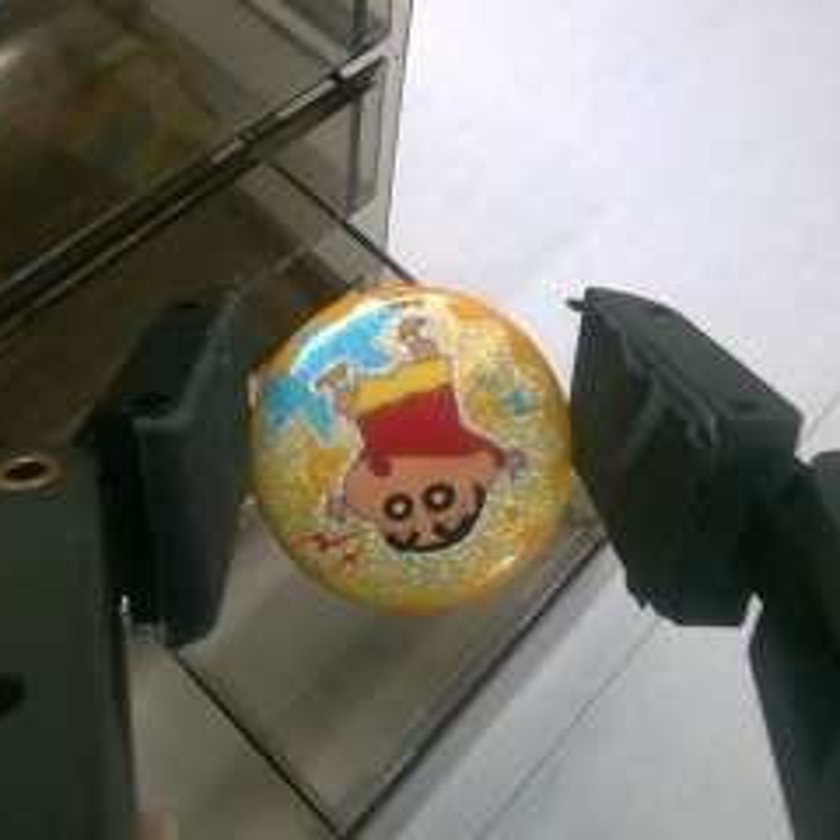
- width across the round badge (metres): 0.040
